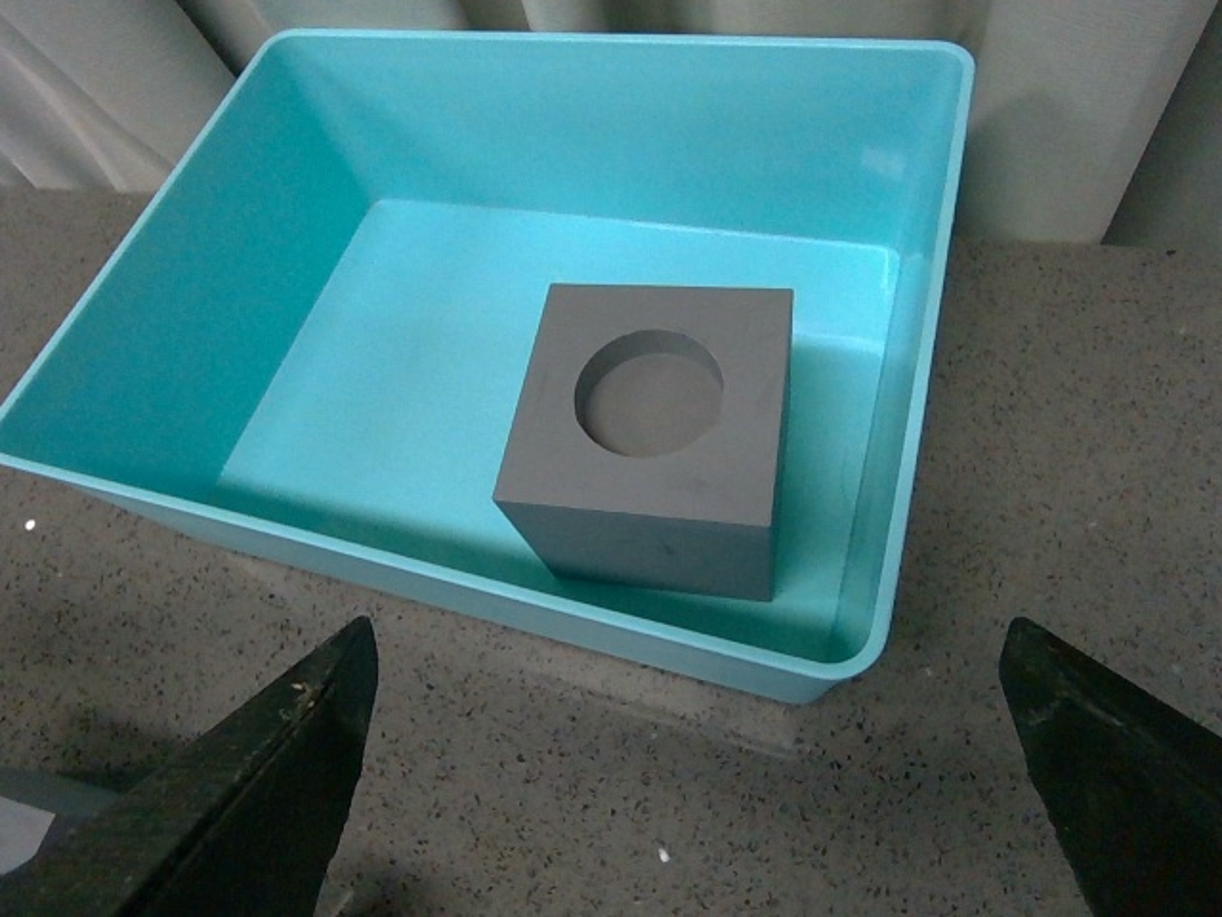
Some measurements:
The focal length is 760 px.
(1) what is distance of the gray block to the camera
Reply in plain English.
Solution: 255 mm from the camera.
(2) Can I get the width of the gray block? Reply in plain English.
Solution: roughly 89 mm
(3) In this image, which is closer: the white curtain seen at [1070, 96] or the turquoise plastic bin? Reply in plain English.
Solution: The white curtain, it seems.
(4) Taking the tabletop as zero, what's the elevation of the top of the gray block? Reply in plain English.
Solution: It reaches 84 mm.
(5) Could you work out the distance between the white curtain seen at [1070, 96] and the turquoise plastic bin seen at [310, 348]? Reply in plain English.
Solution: I'd say 369 mm.
